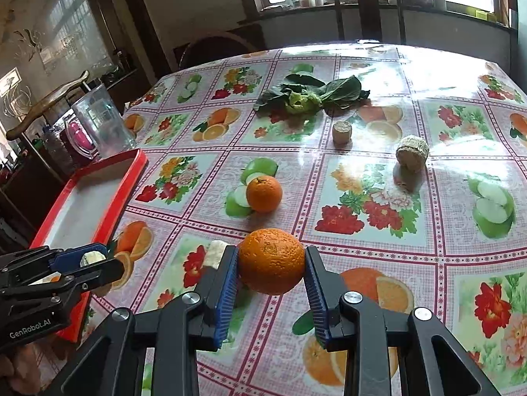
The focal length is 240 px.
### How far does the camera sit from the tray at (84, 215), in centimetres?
The depth is 30.6 centimetres.

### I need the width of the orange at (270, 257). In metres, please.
roughly 0.032 metres

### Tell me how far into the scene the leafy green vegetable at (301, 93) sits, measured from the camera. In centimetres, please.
Depth: 33.1 centimetres.

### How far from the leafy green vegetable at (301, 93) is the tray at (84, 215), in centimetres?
Roughly 39.5 centimetres in a straight line.

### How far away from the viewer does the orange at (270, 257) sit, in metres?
Its depth is about 0.106 metres.

